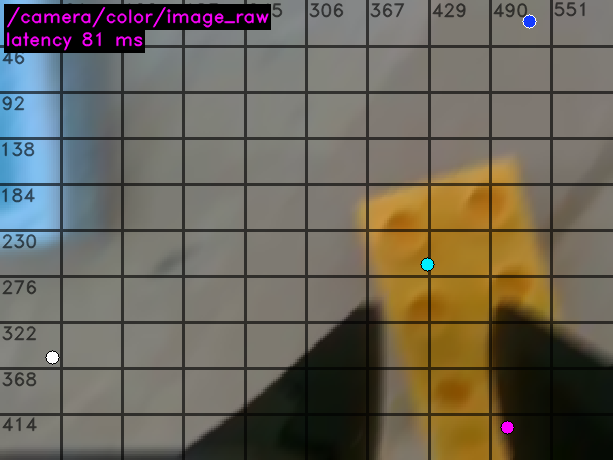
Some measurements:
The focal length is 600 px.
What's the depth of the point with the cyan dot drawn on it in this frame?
11.3 centimetres
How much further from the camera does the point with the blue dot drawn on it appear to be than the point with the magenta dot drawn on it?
3.4 centimetres
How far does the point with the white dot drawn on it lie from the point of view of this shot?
16.0 centimetres
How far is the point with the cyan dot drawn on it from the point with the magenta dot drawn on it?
3.4 centimetres
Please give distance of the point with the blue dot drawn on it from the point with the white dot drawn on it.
14.1 centimetres
